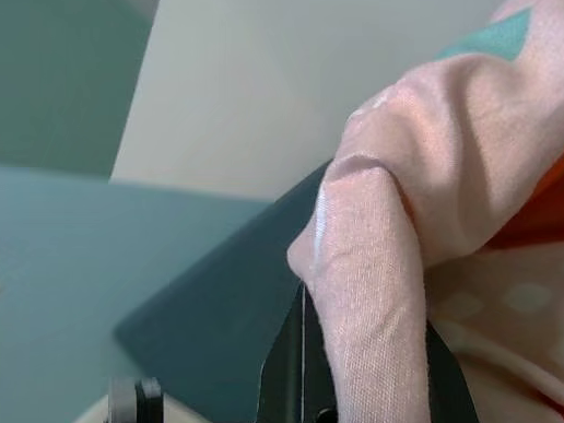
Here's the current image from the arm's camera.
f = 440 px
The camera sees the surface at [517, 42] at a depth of 88 mm.
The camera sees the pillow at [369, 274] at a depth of 66 mm.
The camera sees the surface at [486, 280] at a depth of 101 mm.
